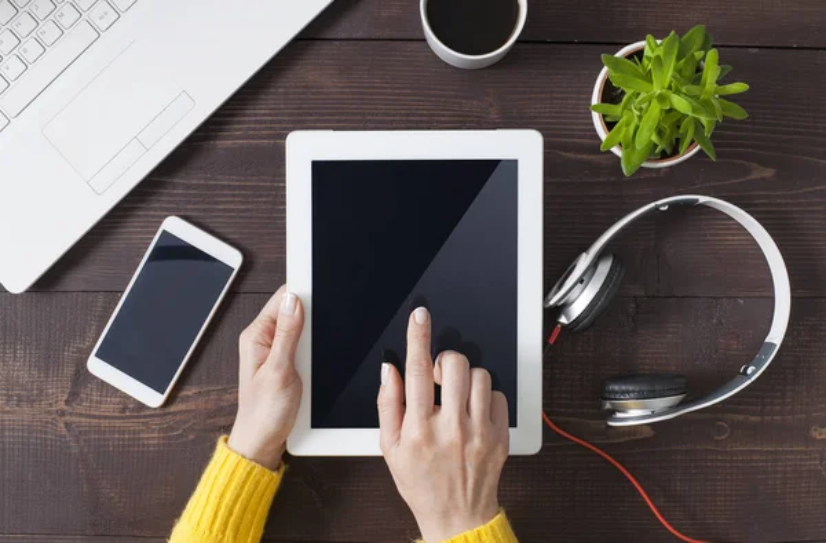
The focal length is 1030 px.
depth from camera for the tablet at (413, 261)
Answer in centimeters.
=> It's roughly 74.0 centimeters from the lens.
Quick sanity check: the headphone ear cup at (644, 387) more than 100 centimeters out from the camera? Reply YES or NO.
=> NO
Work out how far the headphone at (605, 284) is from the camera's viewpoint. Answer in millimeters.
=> Its depth is about 742 millimeters.
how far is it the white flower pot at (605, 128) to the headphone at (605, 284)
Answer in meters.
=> 0.115 meters or so.
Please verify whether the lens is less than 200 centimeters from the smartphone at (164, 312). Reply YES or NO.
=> YES
